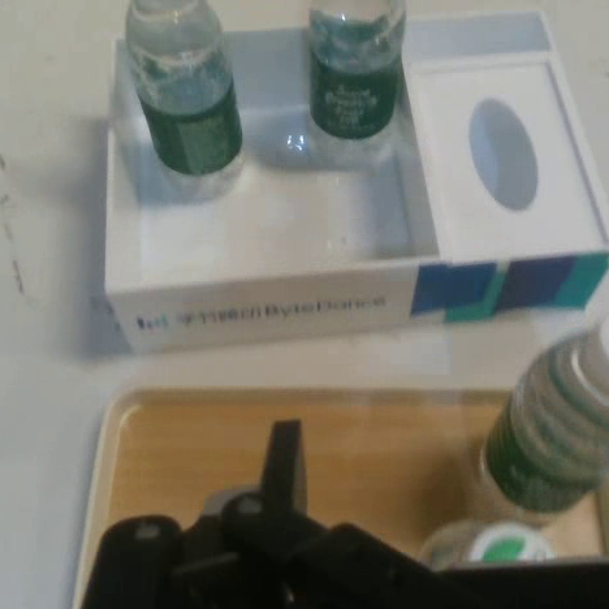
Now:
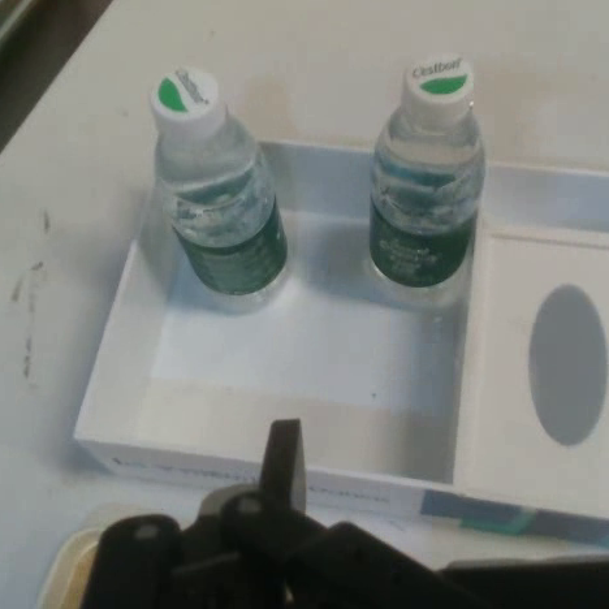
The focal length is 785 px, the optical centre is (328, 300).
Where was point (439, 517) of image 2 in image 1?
[426, 315]
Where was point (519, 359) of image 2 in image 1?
[465, 159]
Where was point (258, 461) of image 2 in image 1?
[273, 274]
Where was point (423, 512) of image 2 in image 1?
[413, 312]
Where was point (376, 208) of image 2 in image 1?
[319, 61]
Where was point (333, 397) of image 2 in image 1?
[310, 249]
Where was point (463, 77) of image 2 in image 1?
out of view
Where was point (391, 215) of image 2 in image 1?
[334, 59]
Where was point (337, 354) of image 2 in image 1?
[303, 216]
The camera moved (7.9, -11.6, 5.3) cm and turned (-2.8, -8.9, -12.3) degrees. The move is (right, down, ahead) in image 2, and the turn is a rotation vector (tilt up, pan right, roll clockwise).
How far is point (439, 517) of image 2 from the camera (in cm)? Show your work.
In image 1: (426, 315)
Lens distortion: small
Corrected for the turn = (426, 315) rotated by (2.8, 8.9, 12.3) degrees = (551, 311)
Shift in y = 311 − 517 = -206 px
Pixels from centre = 311 − 300 = 11 px
Depth = (focal length × move down − pixels from centre × move ahead) ÷ shift = (785 × (-11.6) − 11 × 5.3) ÷ (-206) = (-9106 − 58.3) ÷ (-206) = -9164.3 ÷ (-206) = 44.5 cm
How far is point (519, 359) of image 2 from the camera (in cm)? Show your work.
In image 1: (465, 159)
Lens distortion: small
Corrected for the turn = (465, 159) rotated by (2.8, 8.9, 12.3) degrees = (629, 160)
Shift in y = 160 − 359 = -199 px
Pixels from centre = 160 − 300 = -140 px
Depth = (focal length × move down − pixels from centre × move ahead) ÷ shift = (785 × (-11.6) − (-140) × 5.3) ÷ (-199) = (-9106 − (-742)) ÷ (-199) = -8364 ÷ (-199) = 42.0 cm
